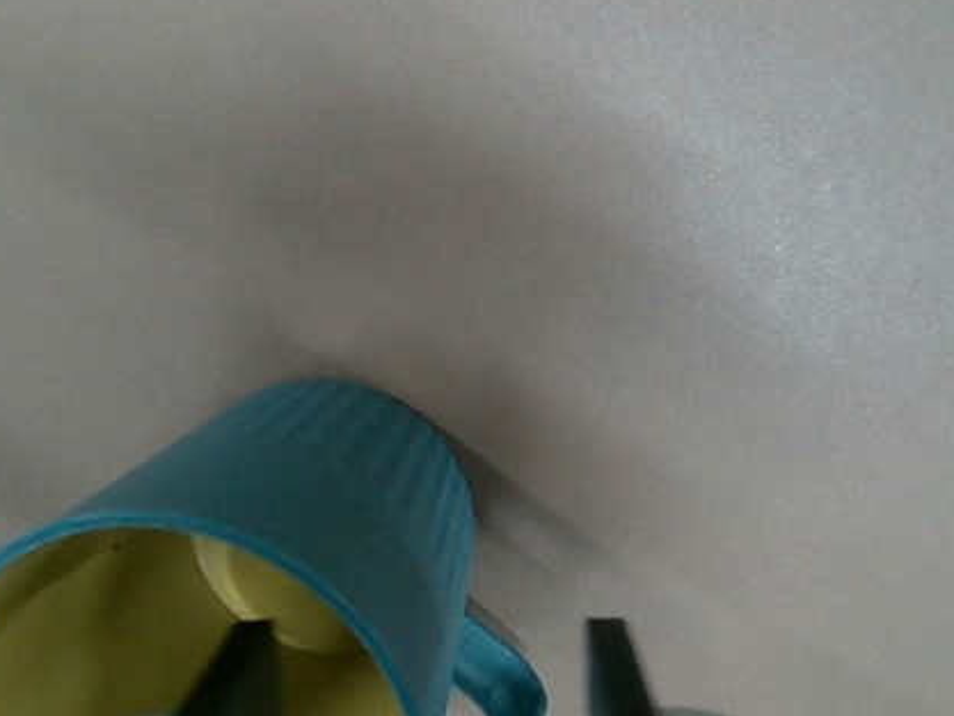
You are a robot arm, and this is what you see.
Is it true or false that the cup lies on the side of the handle opposite the right?
[A] true
[B] false
[A] true
Imagine wiping the image blank with a sideways stroke beginning at the left border. Does the cup vanish ahead of the centre point?
[A] no
[B] yes
[B] yes
If depth is the z coordinate along the optical axis, pointing away from the lens, is the depth of the cup lower than that of the handle?
[A] no
[B] yes
[B] yes
